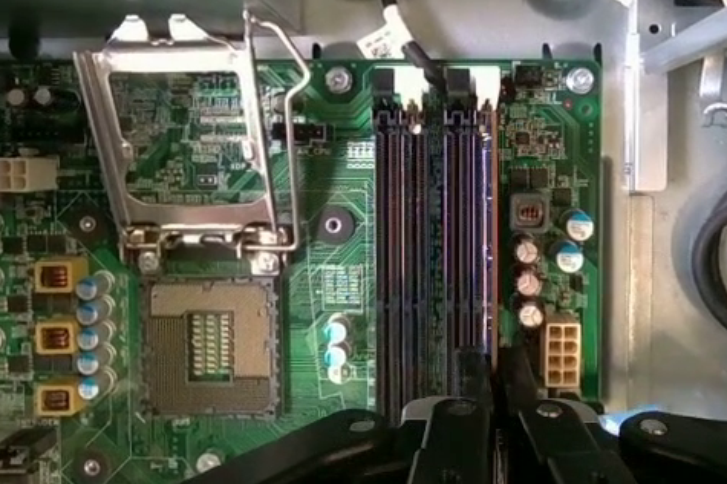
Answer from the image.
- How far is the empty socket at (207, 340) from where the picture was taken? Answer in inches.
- 7.2 inches
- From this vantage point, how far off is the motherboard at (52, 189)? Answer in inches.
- 7.1 inches
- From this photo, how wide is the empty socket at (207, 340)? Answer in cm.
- 4.0 centimetres
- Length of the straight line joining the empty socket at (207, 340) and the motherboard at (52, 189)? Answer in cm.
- 6.5 centimetres
